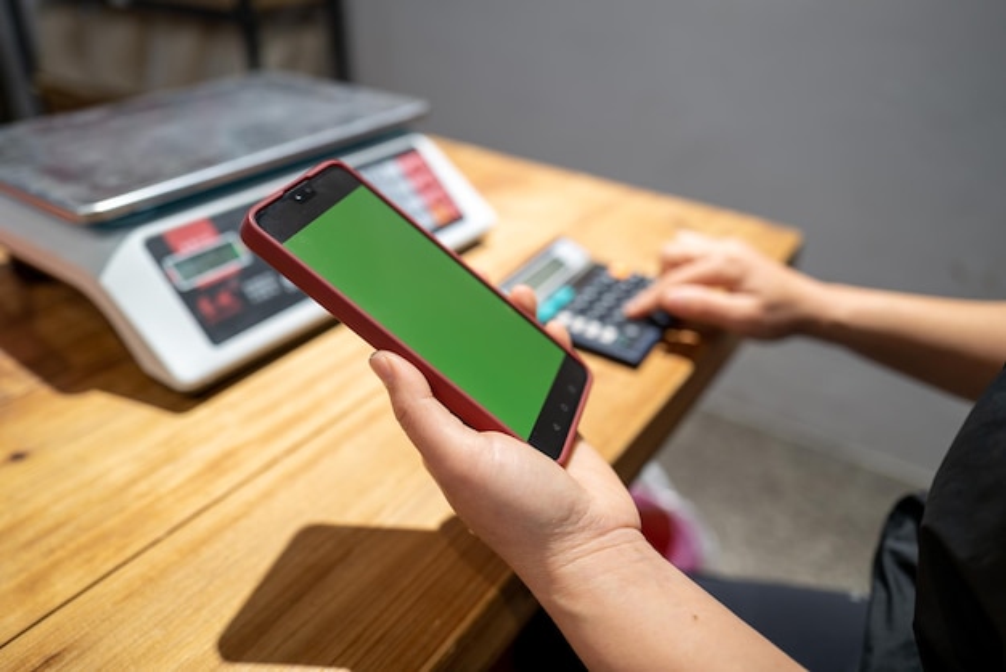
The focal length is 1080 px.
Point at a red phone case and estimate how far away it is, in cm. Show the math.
Position in the image: (370, 325)
Edge pixels: (251, 209), (569, 447)
Span in pixels = sqrt((569 - 251)^2 + (447 - 209)^2) = 397 px
Actual span ≈ 15.0 cm
Distance from the camera = focal length * actual span / span in pixels = 1080 * 15.0 / 397 = 40.8 cm
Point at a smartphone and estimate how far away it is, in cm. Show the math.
Position in the image: (421, 306)
Edge pixels: (277, 193), (576, 425)
Span in pixels = sqrt((576 - 277)^2 + (425 - 193)^2) = 378 px
Actual span ≈ 15.6 cm
Distance from the camera = focal length * actual span / span in pixels = 1080 * 15.6 / 378 = 44.6 cm
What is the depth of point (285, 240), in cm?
40.5
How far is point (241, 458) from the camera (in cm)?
47.7
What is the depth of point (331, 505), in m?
0.456
